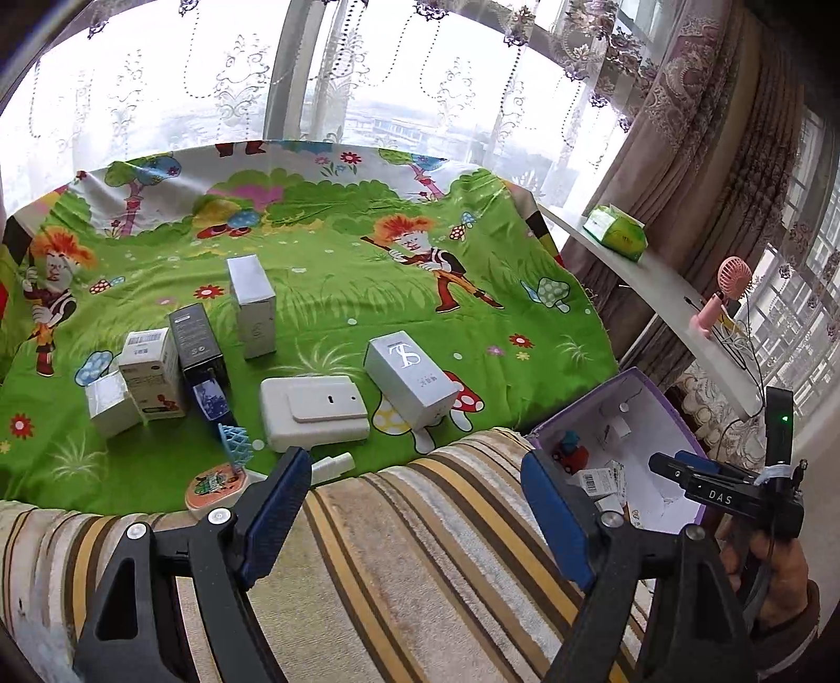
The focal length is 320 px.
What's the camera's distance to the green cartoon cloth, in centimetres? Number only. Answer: 42.4
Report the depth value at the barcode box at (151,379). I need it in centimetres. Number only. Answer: 18.2
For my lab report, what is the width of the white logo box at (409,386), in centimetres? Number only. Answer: 5.5
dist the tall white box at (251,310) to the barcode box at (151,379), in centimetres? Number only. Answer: 10.4
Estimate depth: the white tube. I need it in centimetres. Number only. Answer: 22.5
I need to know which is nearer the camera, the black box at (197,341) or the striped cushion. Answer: striped cushion
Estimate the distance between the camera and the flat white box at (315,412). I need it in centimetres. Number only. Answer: 24.0
